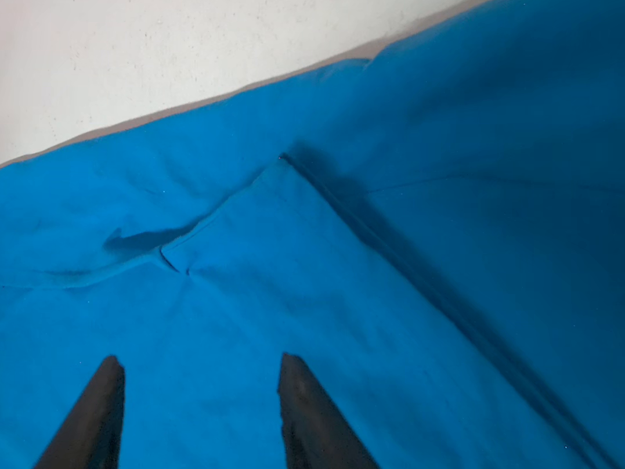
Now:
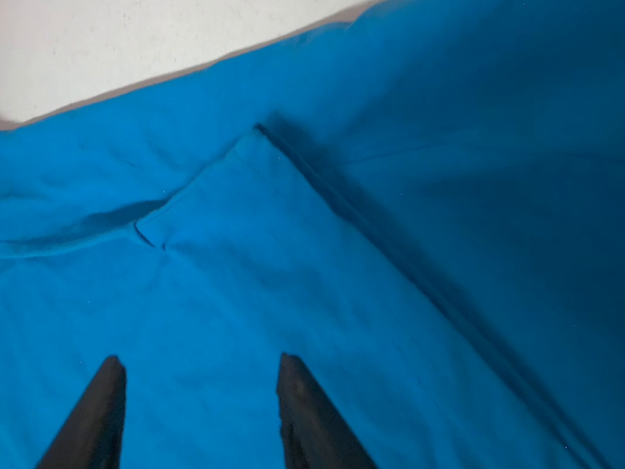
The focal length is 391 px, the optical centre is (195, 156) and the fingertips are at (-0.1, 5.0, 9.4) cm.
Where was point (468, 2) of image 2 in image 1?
[482, 39]
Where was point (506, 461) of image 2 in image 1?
out of view
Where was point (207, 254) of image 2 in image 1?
[231, 279]
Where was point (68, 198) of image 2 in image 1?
[90, 223]
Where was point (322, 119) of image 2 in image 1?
[344, 151]
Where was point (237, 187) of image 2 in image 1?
[262, 214]
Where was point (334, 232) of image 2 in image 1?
[358, 258]
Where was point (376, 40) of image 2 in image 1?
[393, 78]
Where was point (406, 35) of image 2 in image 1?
[423, 69]
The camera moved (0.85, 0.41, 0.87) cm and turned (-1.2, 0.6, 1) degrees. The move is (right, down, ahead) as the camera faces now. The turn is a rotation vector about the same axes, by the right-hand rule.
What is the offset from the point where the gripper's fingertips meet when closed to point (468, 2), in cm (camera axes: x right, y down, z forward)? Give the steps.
Same point in image 1: (482, 39)
Lens distortion: small
With the camera's turn undone = (482, 39) rotated by (1.2, -0.6, -1) degrees = (475, 26)
Shift in y = 26 - 2 = 24 px
Pixels from centre = 26 - 156 = -130 px
Depth = (focal length * move down - pixels from centre * move ahead) / shift = (391 * 0.41 - (-130) * 0.87) / 24 = (160.31 - (-113.1)) / 24 = 273.41 / 24 = 11.4 cm
Right of the camera ≈ 8.0 cm
Down from the camera ≈ -4.2 cm
From the fingertips = (right, down, depth) - fingertips = (8.0, -4.2, 11.4) - (-0.1, 5.0, 9.4) = (8.1, -9.2, 2.0) cm
Between the fingers? no
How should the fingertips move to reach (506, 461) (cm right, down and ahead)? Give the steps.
Same point in image 1: out of view, so can't triangulate
Depth by eye ≈ 11.1 cm
Right of the camera ≈ 8.9 cm
Down from the camera ≈ 8.1 cm
From the fingertips = (right, down, depth) - fingertips = (8.9, 8.1, 11.1) - (-0.1, 5.0, 9.4) = (9.0, 3.1, 1.7) cm
Between the fingers? no
